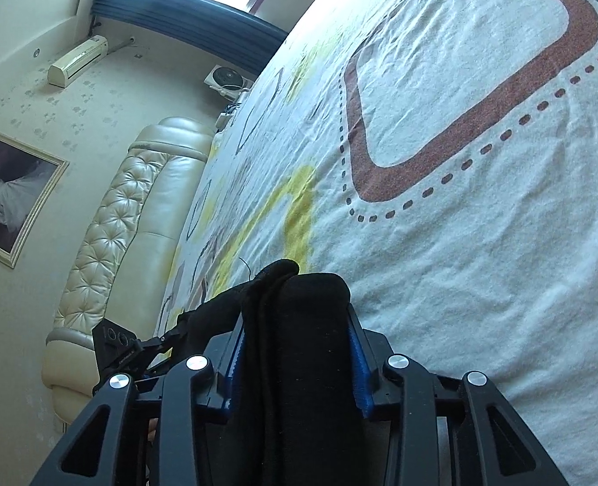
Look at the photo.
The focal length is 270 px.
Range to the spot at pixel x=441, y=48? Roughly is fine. 137 millimeters
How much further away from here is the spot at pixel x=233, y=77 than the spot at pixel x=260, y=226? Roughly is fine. 1940 millimeters
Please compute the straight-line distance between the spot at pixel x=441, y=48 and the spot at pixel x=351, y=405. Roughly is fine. 222 millimeters
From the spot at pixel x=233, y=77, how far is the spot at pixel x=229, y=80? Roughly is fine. 74 millimeters
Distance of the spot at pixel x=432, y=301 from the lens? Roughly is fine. 100 millimeters
